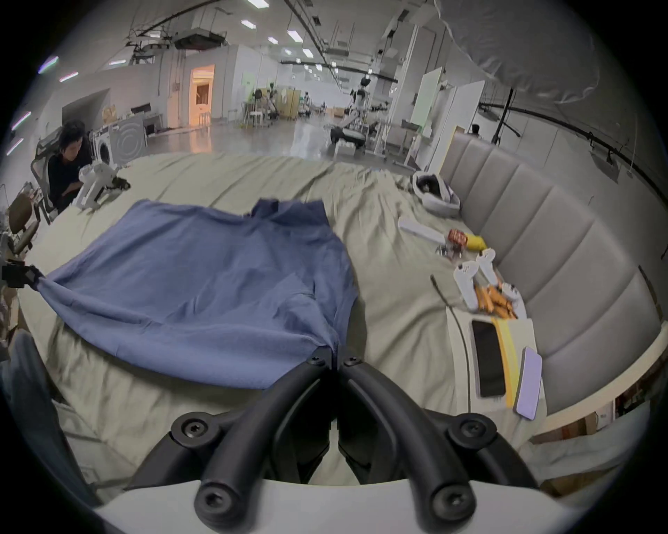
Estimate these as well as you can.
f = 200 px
Question: For the log: distance between the spot at column 359, row 182 and the spot at column 417, row 121, in centimetres?
Answer: 351.8 cm

Question: For this image, determine the depth of the spot at column 359, row 182. Give it in centimetres.
Answer: 71.7 cm

Question: From where this photo was taken, how far away is the spot at column 426, row 220, in centimetres?
Answer: 60.0 cm

Question: For this photo, is the spot at column 179, row 233 or the spot at column 417, row 121 closer to the camera?
Answer: the spot at column 179, row 233

Question: Which of these is closer to the viewer: the spot at column 383, row 194 or the spot at column 241, row 258?
Answer: the spot at column 241, row 258

